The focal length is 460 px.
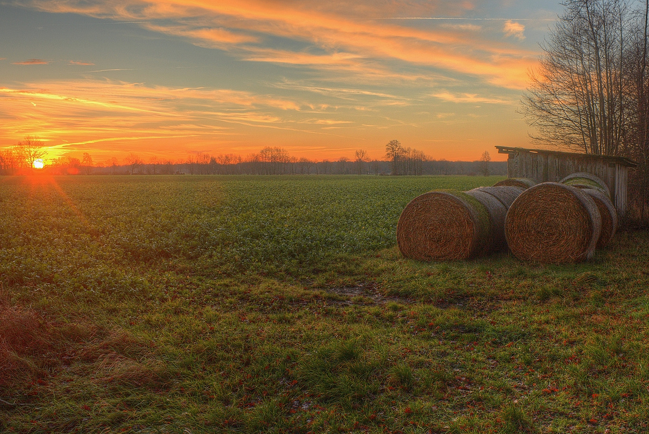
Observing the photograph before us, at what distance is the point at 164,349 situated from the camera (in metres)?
6.78

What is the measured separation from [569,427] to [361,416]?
213 centimetres

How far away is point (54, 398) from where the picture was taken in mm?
5524

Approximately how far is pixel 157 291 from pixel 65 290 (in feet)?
5.48

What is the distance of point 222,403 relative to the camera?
17.8 ft

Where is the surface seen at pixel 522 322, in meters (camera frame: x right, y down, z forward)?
(3.32, 1.77, 7.50)

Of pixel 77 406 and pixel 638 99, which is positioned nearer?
pixel 77 406

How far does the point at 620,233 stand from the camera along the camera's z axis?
15.8 metres

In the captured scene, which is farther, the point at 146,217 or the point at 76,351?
the point at 146,217

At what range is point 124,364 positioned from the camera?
6.22 m

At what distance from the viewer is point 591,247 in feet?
36.0

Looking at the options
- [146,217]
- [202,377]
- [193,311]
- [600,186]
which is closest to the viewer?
[202,377]

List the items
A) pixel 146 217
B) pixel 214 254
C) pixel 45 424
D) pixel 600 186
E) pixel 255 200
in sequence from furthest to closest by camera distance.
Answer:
1. pixel 255 200
2. pixel 146 217
3. pixel 600 186
4. pixel 214 254
5. pixel 45 424

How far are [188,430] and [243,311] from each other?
402 centimetres

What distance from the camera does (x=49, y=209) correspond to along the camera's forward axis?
2415cm

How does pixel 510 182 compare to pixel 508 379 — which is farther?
pixel 510 182

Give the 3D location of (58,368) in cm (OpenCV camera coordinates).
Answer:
(-356, 202, 631)

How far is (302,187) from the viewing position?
4701cm

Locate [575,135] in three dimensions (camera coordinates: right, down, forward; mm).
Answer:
(14756, -4790, 26065)

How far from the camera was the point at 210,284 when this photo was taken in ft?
35.3

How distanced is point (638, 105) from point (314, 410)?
73.9 feet

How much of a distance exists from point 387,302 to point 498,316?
2.21 m

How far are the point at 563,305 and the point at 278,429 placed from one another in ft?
19.5
